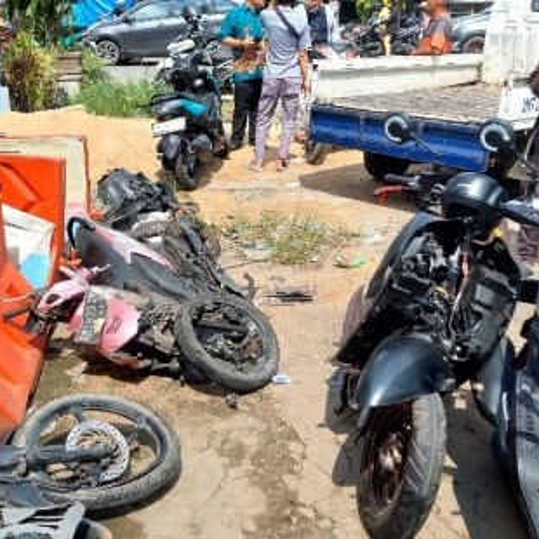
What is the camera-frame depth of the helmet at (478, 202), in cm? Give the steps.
Opposite edges: (441, 198), (508, 198)
Physical span parallel to the image plane ≈ 25.9 cm
Span in the image = 508 − 441 = 67 px
Focal length ≈ 760 px
Distance = focal length × physical span / span in the image = 760 × 25.9 / 67 = 293.8 cm
